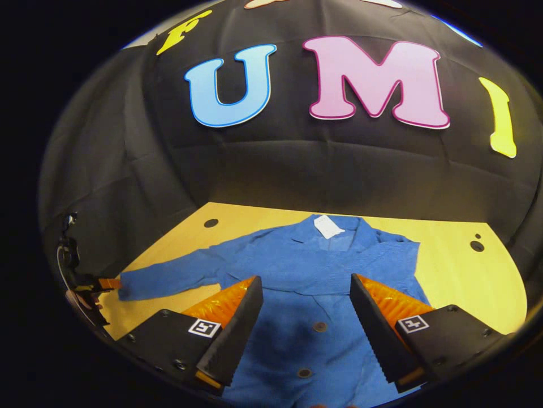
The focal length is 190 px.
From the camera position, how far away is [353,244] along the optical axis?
0.396 meters

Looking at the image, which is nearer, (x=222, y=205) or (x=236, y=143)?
(x=236, y=143)

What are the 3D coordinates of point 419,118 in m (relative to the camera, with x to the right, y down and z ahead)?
(0.339, -0.240, 0.275)

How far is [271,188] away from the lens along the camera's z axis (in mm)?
603

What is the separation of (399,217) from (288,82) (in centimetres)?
55.6

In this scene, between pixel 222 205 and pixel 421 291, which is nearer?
pixel 421 291

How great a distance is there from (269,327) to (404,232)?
43.6 cm

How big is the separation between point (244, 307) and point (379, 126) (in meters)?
0.468

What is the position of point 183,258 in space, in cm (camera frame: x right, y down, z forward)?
(-25.8, 17.0, 45.6)

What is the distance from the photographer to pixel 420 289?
219 mm

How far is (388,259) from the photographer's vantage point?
31.9 cm

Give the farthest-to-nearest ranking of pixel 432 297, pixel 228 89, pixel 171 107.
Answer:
pixel 171 107 > pixel 228 89 > pixel 432 297

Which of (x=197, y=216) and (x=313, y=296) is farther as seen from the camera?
(x=197, y=216)

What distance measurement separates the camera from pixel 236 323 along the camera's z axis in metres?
0.082

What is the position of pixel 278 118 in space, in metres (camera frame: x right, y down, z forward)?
(0.011, -0.264, 0.445)

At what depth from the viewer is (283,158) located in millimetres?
514

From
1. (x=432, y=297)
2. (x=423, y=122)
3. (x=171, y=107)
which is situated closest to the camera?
(x=432, y=297)

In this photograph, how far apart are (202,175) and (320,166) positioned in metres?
0.467

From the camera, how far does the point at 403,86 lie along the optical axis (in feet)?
0.817

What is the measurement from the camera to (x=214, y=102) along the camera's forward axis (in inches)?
18.74

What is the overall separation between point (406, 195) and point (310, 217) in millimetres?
303

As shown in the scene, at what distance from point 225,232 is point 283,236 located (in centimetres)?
19.4

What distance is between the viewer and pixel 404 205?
42.9 cm
